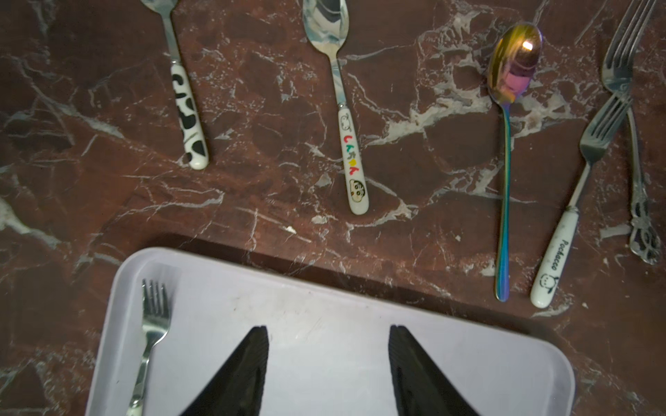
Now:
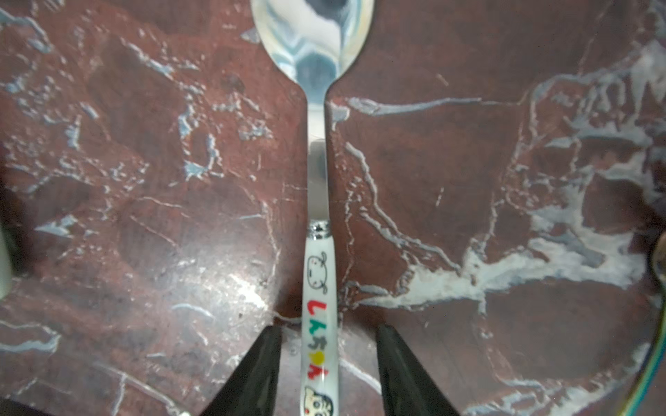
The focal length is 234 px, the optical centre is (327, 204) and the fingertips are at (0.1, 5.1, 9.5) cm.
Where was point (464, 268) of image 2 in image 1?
[411, 118]
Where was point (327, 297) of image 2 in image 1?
[351, 133]
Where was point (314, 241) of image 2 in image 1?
[342, 109]
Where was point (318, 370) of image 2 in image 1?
[354, 168]
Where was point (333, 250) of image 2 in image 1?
[351, 116]
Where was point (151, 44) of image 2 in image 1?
[264, 50]
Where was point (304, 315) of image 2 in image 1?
[342, 145]
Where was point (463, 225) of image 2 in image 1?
[405, 98]
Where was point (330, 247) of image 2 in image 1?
[349, 112]
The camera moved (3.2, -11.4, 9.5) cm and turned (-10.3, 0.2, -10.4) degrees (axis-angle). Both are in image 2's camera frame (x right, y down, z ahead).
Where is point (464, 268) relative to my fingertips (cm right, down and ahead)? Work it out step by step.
Match in image 1: (411, 118)
Lens distortion: small, but non-square pixels can throw off triangulation
Depth ≈ 9.3 cm
Right of the camera = (x - centre x) * depth / focal length = (464 - 327) * 9.3 / 234 = 5.4 cm
Down from the camera = (y - centre y) * depth / focal length = (268 - 204) * 9.3 / 234 = 2.5 cm
From the fingertips = (right, down, depth) - fingertips = (5.4, 2.5, 9.3) - (0.1, 5.1, 9.5) = (5.3, -2.6, -0.2) cm
Would the fingertips close on that exact spot? no
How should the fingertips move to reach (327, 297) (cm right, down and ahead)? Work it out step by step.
Match in image 1: (351, 133)
Lens distortion: small
Without the rotation = (351, 133) rotated by (10.3, -0.2, 10.4) degrees = (369, 90)
Disparity in y = 90 - 297 = -207 px
Pixels from centre = 90 - 204 = -114 px
Depth = (focal length * move down - pixels from centre * move ahead) / disparity = (234 * (-11.4) - (-114) * 9.5) / (-207) = (-2667.6 - (-1083)) / (-207) = -1584.6 / (-207) = 7.7 cm
Right of the camera ≈ 0.0 cm
Down from the camera ≈ 2.8 cm
From the fingertips = (right, down, depth) - fingertips = (0.0, 2.8, 7.7) - (0.1, 5.1, 9.5) = (-0.1, -2.3, -1.8) cm
Would the fingertips close on that exact spot? no
